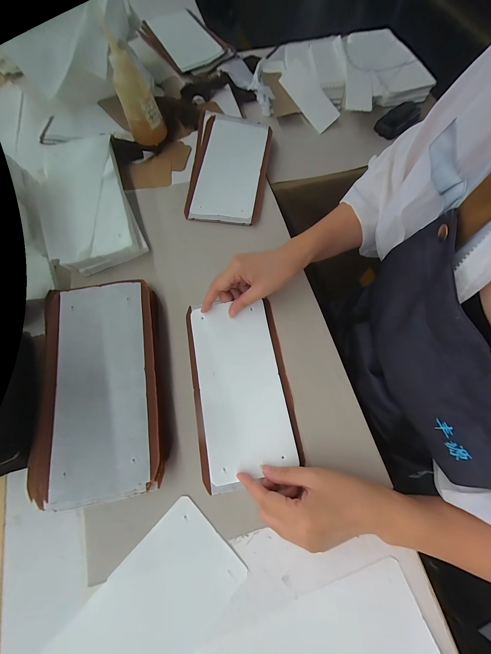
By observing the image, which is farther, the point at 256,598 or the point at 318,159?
the point at 318,159

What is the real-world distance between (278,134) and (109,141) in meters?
0.335

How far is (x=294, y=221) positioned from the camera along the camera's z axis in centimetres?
56.1

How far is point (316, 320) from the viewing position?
368mm

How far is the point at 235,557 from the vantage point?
0.904 feet

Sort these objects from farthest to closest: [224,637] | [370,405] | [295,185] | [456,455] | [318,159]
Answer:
[318,159] > [295,185] > [370,405] > [224,637] > [456,455]

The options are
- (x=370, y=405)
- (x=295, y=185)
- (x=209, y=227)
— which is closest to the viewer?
(x=370, y=405)

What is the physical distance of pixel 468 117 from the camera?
186 mm

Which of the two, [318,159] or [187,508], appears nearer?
[187,508]

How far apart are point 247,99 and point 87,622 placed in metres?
0.906

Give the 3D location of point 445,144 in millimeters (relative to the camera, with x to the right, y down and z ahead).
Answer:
(166, -151, 200)

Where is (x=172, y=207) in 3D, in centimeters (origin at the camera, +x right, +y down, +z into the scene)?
(-12.8, -20.9, 42.2)

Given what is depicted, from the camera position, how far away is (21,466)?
0.300 metres

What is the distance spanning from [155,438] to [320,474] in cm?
19.4

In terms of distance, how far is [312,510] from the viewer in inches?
9.41

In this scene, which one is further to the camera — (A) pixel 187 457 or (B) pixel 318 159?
(B) pixel 318 159

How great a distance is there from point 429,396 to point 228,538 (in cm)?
27.3

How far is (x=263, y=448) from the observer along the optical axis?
12.19 inches

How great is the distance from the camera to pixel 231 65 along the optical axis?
53.9cm

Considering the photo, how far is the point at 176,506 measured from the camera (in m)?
0.288

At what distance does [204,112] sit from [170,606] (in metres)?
0.769

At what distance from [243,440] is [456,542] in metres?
0.230

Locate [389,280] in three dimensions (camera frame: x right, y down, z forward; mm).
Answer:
(172, -55, 287)
